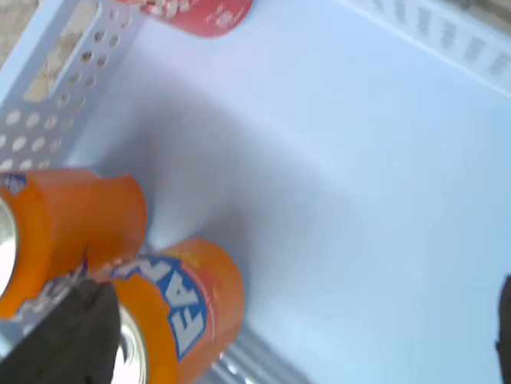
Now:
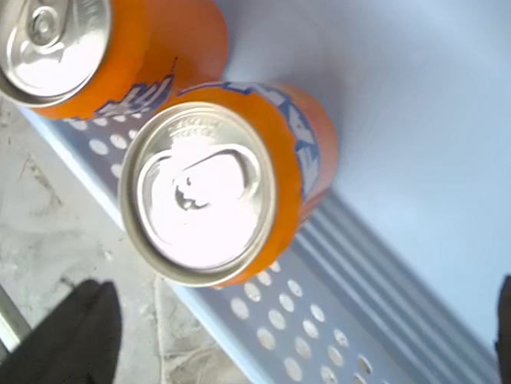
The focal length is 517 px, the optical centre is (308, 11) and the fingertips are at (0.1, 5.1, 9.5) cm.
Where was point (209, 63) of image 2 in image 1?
[131, 230]
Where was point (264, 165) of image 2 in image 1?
[137, 339]
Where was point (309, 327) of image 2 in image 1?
out of view
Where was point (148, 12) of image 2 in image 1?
[52, 220]
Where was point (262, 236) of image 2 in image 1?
out of view
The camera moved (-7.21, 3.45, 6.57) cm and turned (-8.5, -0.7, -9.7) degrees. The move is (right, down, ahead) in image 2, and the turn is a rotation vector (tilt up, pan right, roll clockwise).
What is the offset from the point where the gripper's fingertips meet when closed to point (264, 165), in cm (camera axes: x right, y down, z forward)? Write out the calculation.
In image 1: (137, 339)
Lens distortion: small
With the camera's turn undone = (137, 339) rotated by (8.5, 0.7, 9.7) degrees = (114, 210)
Parallax in x = 114 - 264 = -150 px
Pixels from centre = 114 - 308 = -194 px
Depth = (focal length * move right - pixels from centre * move ahead) / parallax = (517 * (-7.21) - (-194) * 6.57) / (-150) = (-3727.57 - (-1274.58)) / (-150) = -2452.99 / (-150) = 16.4 cm
Right of the camera: about -1.4 cm
Down from the camera: about 4.6 cm
Offset = (right, down, depth) - fingertips = (-1.4, 4.6, 16.4) - (0.1, 5.1, 9.5) = (-1.5, -0.5, 6.9) cm
Between the fingers? no
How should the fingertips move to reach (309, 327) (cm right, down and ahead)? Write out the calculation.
In image 1: out of view, so can't triangulate
Depth by eye: about 23.3 cm
Right of the camera: about 0.0 cm
Down from the camera: about 13.3 cm
Offset = (right, down, depth) - fingertips = (0.0, 13.3, 23.3) - (0.1, 5.1, 9.5) = (-0.1, 8.2, 13.8) cm
Between the fingers? no
